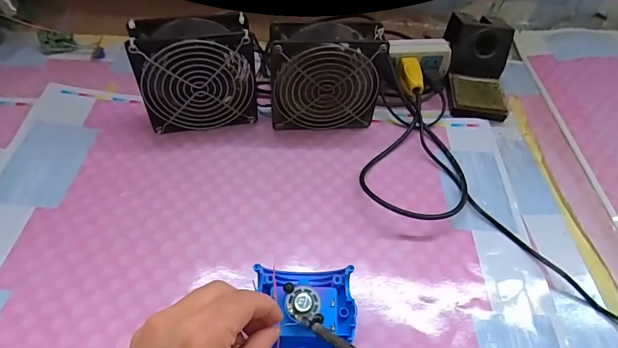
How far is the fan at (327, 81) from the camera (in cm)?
43.2
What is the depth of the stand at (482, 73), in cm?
50.3
